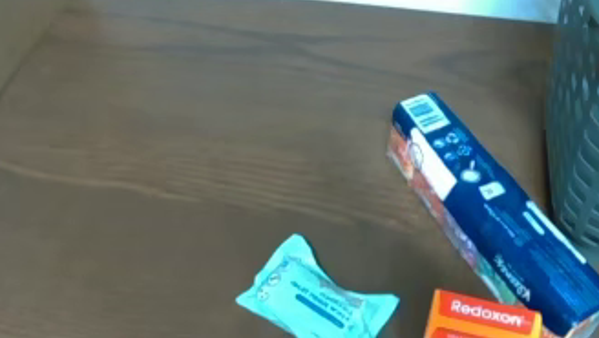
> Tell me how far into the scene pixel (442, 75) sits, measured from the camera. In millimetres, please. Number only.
707
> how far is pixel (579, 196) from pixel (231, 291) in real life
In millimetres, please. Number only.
317
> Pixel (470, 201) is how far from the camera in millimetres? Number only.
506
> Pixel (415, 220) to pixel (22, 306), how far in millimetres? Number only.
377
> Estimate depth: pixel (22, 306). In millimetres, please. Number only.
558
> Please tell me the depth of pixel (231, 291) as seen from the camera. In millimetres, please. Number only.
548
